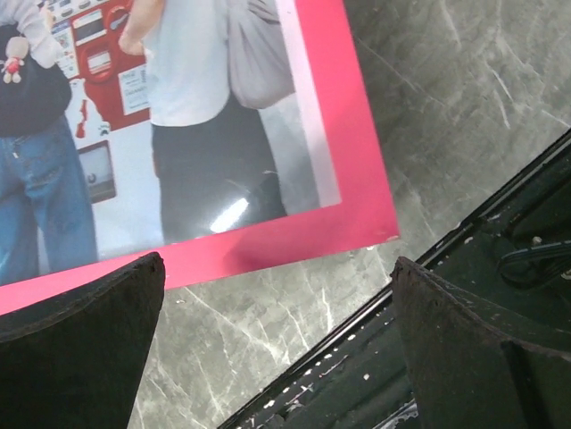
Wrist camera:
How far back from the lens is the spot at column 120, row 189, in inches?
The camera is 8.1 in from the spot at column 120, row 189.

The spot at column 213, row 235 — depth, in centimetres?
I'd estimate 18.6 cm.

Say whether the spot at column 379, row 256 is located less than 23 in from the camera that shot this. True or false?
true

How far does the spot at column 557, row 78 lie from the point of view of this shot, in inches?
I'd estimate 8.5 in.

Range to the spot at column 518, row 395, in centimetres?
It's about 6.4 cm away.

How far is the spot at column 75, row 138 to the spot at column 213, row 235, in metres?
0.100 m

